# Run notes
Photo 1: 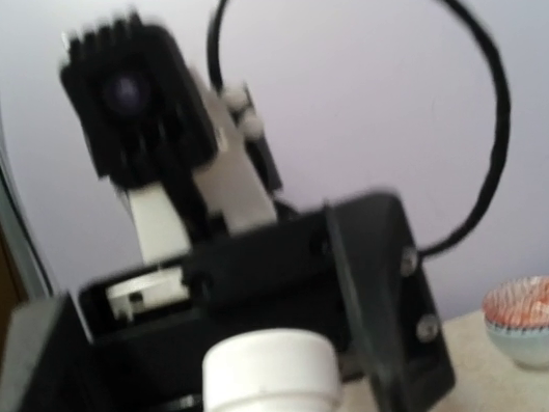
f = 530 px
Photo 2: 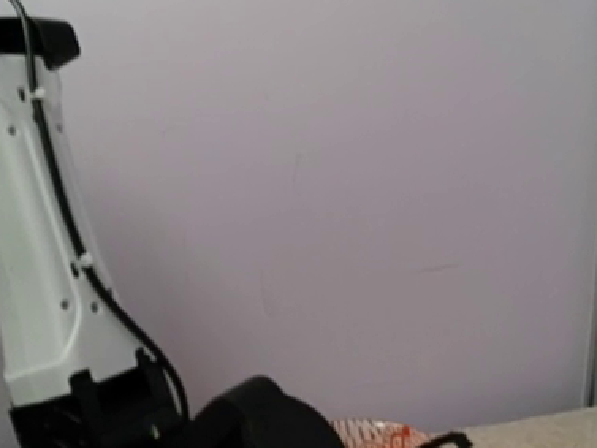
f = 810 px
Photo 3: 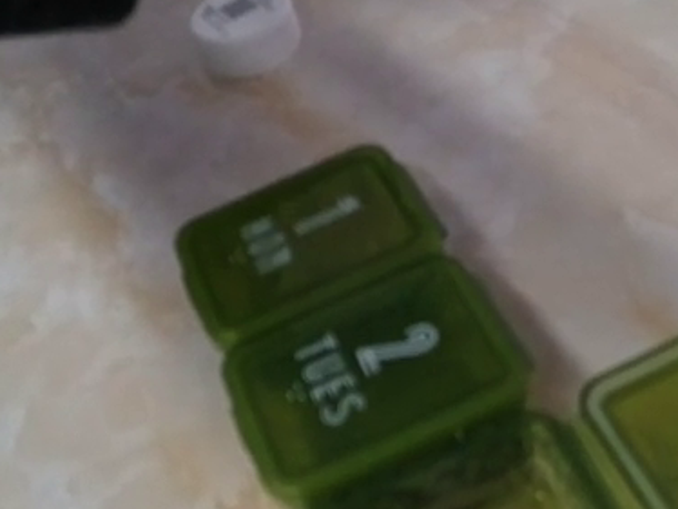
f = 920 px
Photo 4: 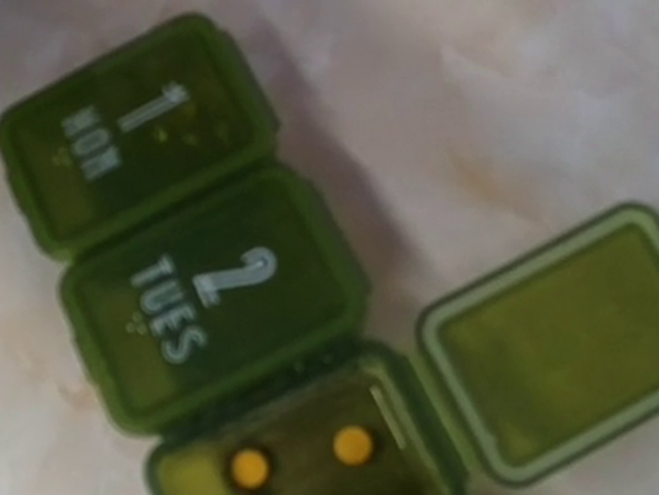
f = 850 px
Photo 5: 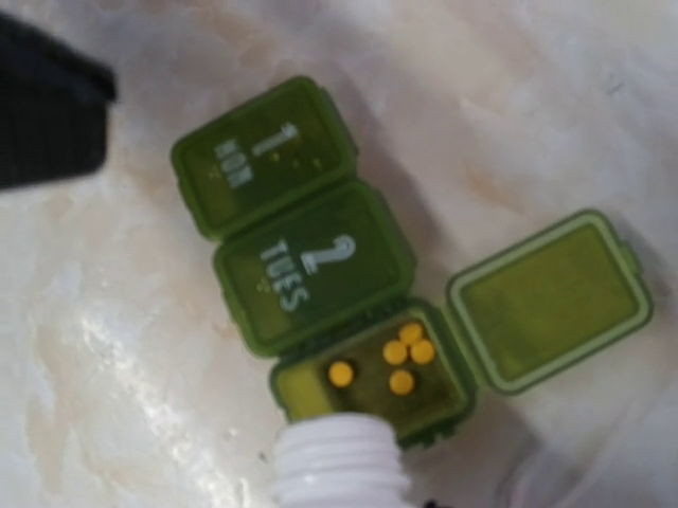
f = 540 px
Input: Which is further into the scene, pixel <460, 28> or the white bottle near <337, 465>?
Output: Pixel <460, 28>
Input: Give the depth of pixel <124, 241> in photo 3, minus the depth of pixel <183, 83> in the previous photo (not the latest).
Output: 6.7 cm
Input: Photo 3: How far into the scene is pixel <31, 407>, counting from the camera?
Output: 17.2 cm
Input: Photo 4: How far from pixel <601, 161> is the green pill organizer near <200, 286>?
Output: 7.4 cm
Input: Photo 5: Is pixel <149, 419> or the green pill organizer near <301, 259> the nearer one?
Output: The green pill organizer near <301, 259>
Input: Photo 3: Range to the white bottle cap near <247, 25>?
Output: 21.9 cm
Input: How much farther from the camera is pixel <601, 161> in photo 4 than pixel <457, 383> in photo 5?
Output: 3.6 cm
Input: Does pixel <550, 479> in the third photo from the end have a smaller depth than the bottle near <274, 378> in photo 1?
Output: No
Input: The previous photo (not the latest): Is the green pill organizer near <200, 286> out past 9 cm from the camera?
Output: Yes
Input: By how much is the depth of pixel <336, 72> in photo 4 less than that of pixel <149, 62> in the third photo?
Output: 8.3 cm
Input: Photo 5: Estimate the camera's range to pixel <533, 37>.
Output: 14.4 cm
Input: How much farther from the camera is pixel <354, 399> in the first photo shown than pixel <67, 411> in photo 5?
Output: 47.0 cm
